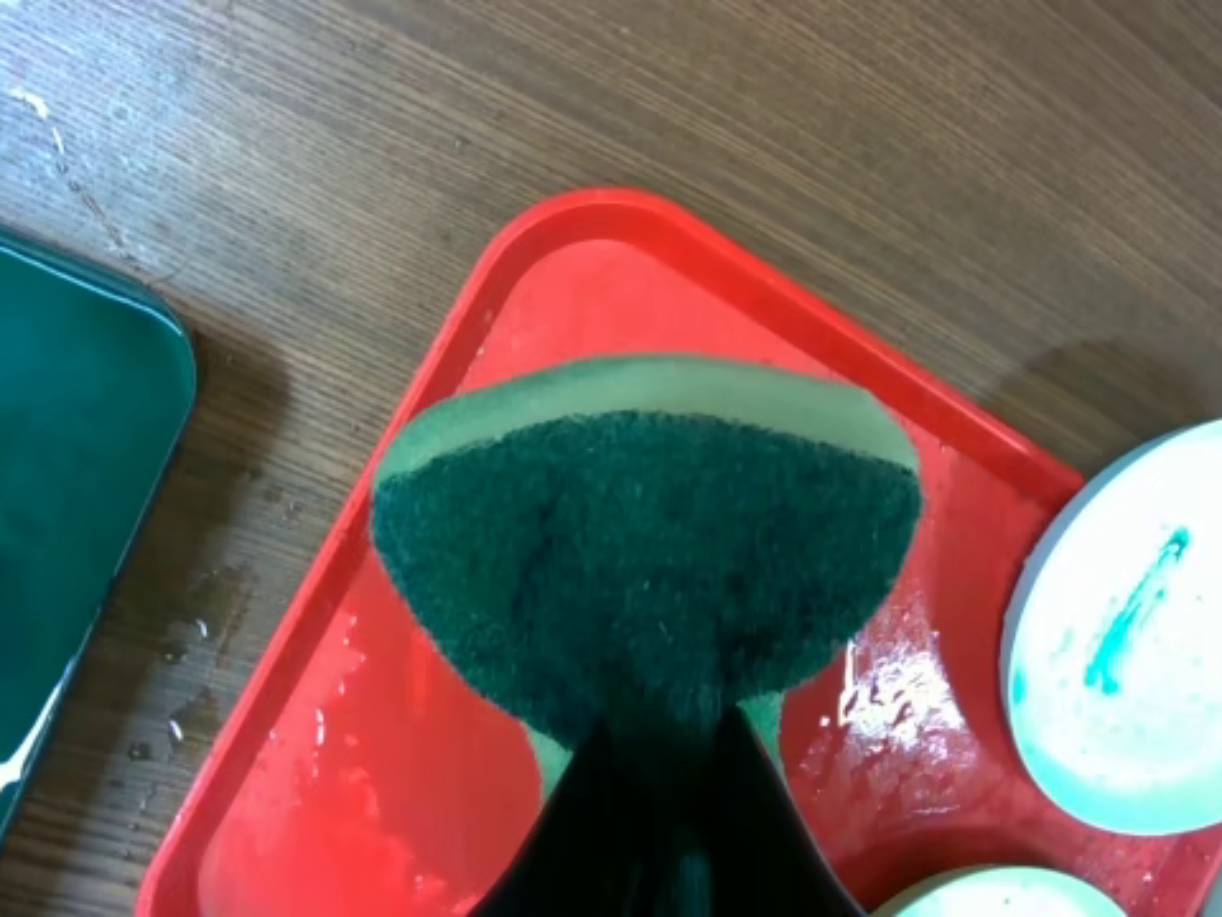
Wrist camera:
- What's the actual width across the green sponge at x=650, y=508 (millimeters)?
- It measures about 54 millimeters.
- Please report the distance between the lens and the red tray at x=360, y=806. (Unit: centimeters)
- Estimated at 27.7 centimeters.
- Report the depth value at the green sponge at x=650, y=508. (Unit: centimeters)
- It's 8.1 centimeters away.
